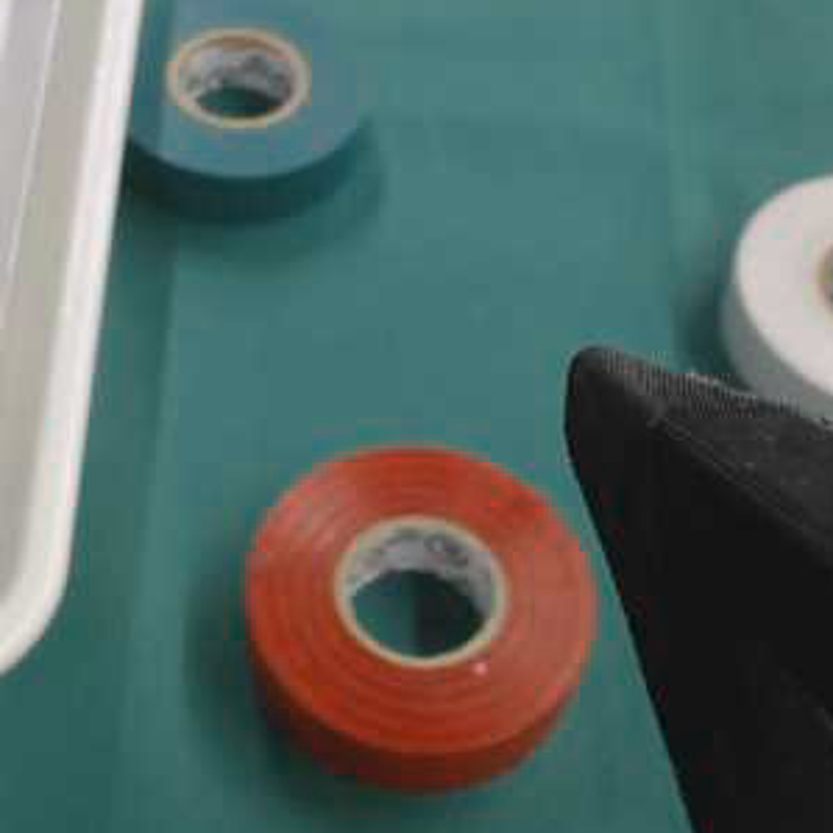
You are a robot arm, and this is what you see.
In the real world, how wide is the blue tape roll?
roughly 2.2 inches
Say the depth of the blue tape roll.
roughly 17.7 inches
